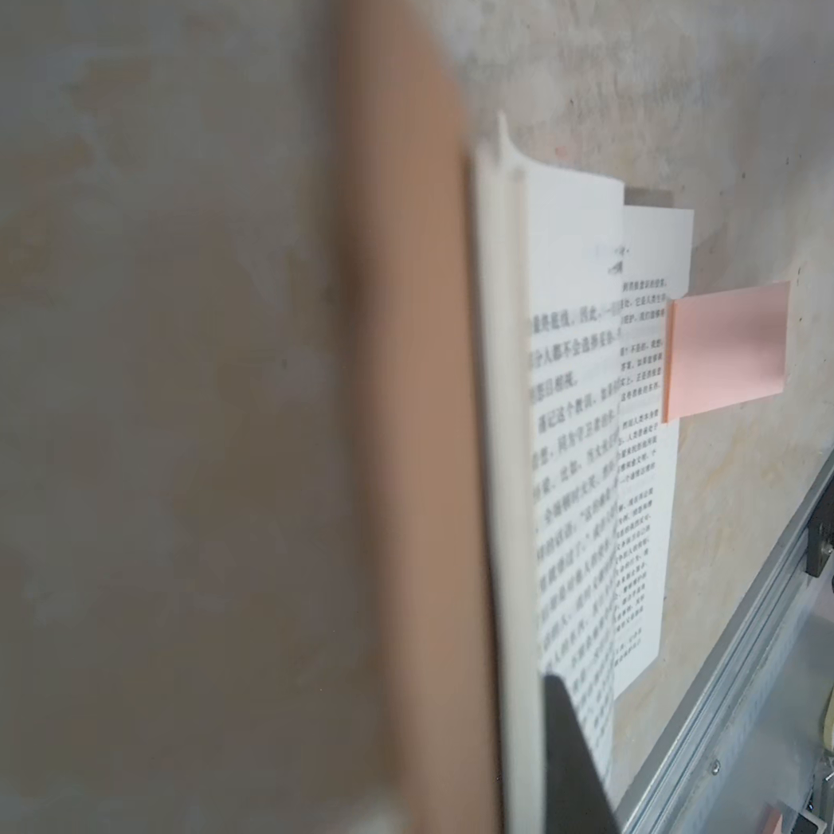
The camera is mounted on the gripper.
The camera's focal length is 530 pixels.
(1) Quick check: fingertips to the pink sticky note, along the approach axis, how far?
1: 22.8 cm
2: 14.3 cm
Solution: 2
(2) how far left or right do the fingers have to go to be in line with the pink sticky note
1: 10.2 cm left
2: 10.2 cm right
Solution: 2
